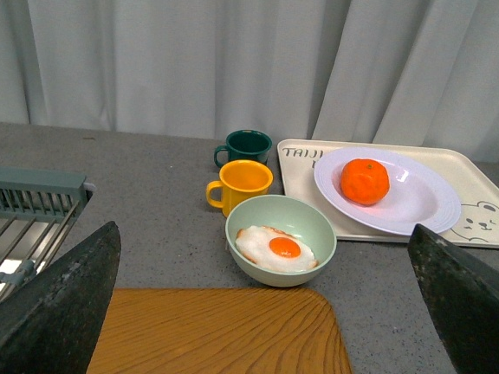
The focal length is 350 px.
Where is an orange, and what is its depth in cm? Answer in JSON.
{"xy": [364, 178], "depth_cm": 52.9}
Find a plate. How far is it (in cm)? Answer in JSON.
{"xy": [419, 196], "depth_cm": 58.4}
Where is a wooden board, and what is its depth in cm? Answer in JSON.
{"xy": [165, 331], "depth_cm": 35.0}
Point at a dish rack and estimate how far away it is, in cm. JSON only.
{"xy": [16, 214], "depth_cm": 59.3}
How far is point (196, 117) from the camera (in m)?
0.695
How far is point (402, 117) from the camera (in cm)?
66.0
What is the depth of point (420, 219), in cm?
52.8
